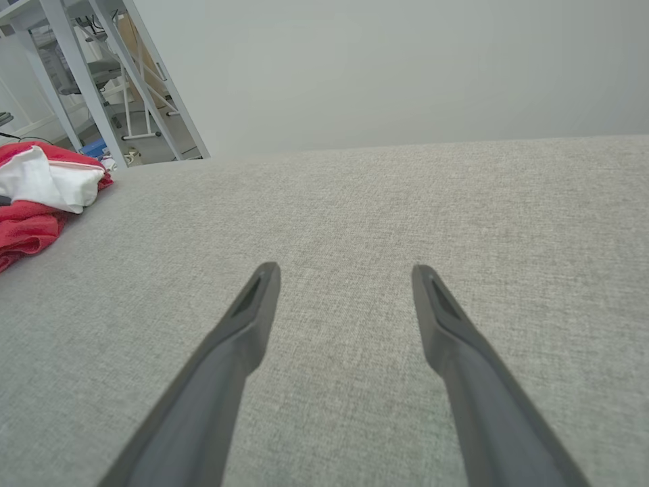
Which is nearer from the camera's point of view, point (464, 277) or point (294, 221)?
point (464, 277)

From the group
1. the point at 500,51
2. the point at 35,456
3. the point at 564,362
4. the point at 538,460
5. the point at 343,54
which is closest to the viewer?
the point at 538,460

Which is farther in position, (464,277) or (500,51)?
(500,51)

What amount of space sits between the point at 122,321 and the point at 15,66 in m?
3.30

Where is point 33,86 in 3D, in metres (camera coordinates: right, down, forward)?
(-2.189, -1.178, 2.438)

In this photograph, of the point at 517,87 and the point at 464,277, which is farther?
the point at 517,87

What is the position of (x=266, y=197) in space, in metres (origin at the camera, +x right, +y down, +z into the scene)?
(-0.047, -0.037, 0.268)

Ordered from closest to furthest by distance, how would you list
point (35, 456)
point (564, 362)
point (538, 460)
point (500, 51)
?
point (538, 460)
point (564, 362)
point (35, 456)
point (500, 51)

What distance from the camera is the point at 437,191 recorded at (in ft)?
0.70

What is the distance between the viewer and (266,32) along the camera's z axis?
1.711ft

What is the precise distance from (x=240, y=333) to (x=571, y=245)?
0.15 meters

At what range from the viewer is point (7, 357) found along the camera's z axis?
7.92 inches

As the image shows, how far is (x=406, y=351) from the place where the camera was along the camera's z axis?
13.1 centimetres

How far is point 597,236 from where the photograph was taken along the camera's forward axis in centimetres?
15.0

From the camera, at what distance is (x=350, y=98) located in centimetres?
53.6

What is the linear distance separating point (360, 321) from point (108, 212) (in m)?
0.31

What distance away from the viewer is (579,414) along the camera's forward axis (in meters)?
0.10

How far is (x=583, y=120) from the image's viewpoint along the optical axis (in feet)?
1.38

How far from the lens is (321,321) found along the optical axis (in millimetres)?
153

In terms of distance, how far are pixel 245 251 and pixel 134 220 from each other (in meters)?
0.15

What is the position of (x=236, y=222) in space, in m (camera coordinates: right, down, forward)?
(-0.065, -0.016, 0.247)

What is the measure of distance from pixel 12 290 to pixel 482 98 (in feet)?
1.86

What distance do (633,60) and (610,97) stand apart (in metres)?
0.05
